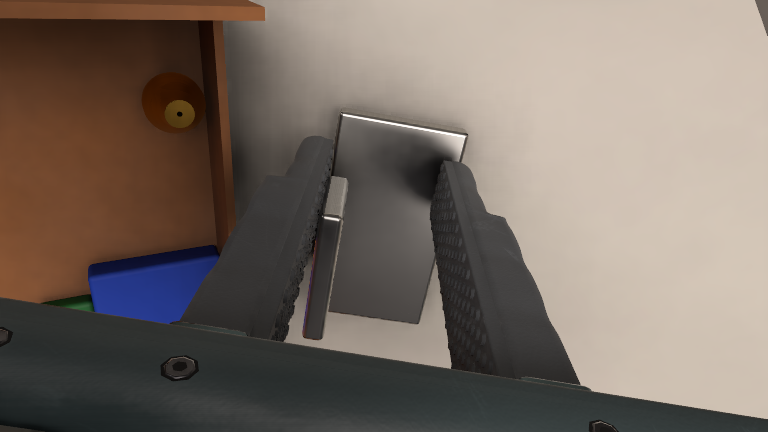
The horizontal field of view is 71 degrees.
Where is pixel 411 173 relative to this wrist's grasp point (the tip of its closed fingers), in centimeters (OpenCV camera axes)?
(1.2, -0.2, 0.9)

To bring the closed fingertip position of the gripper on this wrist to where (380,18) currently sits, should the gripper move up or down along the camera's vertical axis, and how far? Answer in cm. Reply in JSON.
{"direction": "up", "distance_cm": 5.8}

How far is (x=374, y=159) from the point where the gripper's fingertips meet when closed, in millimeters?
10

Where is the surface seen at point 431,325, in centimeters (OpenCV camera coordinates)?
(2.3, 5.3, 26.0)

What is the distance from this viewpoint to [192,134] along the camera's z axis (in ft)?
0.693

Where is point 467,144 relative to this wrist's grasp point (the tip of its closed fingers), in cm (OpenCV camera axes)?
(3.5, -1.5, 1.2)

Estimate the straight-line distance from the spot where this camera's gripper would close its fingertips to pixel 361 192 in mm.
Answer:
16

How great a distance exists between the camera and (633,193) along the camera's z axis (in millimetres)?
229

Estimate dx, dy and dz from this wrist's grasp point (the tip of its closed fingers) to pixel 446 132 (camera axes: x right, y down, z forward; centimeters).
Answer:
(2.5, -1.8, 0.1)

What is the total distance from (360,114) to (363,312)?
3.65 inches

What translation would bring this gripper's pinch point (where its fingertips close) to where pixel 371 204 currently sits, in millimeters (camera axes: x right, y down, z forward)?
(-5, 10, 15)

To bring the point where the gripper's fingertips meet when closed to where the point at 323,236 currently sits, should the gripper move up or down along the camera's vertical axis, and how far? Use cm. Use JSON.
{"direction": "down", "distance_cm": 2.1}

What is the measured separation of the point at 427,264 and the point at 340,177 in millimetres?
61

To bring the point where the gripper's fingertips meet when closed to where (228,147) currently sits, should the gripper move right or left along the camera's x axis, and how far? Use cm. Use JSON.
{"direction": "left", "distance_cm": 5.4}

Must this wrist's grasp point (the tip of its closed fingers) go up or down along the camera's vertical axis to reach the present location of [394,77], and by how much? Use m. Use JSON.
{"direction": "up", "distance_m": 0.039}

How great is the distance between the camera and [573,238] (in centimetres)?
23.9

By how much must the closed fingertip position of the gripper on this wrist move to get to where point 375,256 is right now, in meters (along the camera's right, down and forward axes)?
(-0.003, 0.032, 0.025)

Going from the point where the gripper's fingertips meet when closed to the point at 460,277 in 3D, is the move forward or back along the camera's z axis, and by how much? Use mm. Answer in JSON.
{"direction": "back", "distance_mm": 66}

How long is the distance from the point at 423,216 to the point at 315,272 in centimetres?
6.2

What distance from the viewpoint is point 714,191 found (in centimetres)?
22.9
